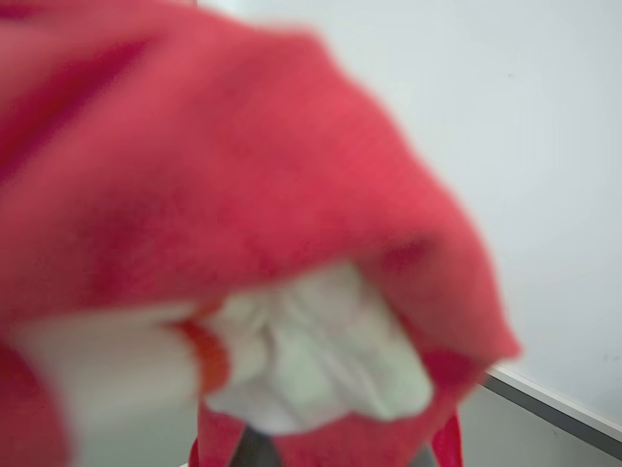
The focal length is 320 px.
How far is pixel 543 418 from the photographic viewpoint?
566 millimetres

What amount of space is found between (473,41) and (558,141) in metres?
0.208

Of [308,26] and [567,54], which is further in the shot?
[308,26]

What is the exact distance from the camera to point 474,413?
1.915 feet

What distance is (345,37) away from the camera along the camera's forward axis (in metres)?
0.657

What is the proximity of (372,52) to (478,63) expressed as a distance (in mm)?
210

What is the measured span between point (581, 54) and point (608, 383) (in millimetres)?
547

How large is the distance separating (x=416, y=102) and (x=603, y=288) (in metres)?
0.455

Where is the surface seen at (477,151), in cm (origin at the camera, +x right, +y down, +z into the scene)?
(29.2, -14.5, 54.2)

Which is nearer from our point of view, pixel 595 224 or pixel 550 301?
pixel 595 224

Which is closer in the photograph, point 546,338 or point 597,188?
point 597,188

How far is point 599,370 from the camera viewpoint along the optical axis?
49.1 cm

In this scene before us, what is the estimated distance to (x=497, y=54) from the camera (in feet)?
1.582

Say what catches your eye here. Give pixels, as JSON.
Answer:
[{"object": "red garment", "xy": [185, 194]}]

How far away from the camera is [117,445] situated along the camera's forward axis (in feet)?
1.792

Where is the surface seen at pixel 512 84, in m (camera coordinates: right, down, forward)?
(0.314, -0.233, 0.478)

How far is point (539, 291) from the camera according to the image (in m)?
0.530

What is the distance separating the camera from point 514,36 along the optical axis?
45.9cm
